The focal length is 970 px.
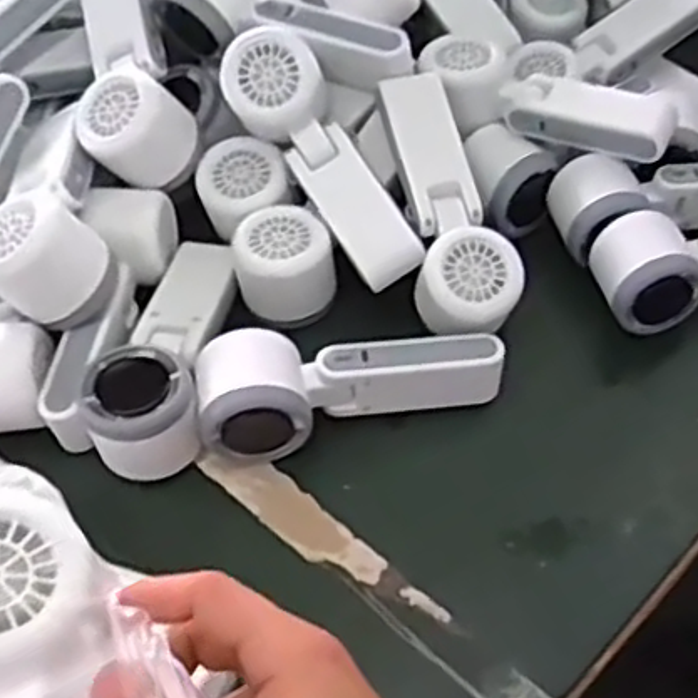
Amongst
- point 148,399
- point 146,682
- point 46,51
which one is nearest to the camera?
point 146,682

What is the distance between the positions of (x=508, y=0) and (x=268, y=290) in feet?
0.996

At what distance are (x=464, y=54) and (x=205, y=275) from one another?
21.8 centimetres

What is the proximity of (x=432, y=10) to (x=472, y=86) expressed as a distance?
0.081 m

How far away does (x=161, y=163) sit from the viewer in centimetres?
61.7

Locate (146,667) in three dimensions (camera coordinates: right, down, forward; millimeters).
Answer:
(-62, 99, 306)

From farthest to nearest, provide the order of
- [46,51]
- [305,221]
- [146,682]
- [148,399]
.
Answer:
[46,51]
[305,221]
[148,399]
[146,682]

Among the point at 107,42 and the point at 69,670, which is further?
the point at 107,42

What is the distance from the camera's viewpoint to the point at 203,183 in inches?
24.41

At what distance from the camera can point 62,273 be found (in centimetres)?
53.8

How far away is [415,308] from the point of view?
0.587 meters

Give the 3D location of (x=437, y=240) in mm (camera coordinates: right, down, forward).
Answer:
(52, -63, 567)

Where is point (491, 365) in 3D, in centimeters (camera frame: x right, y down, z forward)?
(8.0, 0.9, 54.0)

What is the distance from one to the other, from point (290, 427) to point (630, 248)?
23.6 centimetres

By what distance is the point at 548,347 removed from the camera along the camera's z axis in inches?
23.67

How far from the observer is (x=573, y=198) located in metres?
0.605

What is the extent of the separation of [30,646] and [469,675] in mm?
232

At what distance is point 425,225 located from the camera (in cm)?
57.9

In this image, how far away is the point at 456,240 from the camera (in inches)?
21.98

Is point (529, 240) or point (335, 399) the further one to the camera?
point (529, 240)

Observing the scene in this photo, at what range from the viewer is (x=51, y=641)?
30.9 centimetres

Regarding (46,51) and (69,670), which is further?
(46,51)

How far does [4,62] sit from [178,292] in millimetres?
218
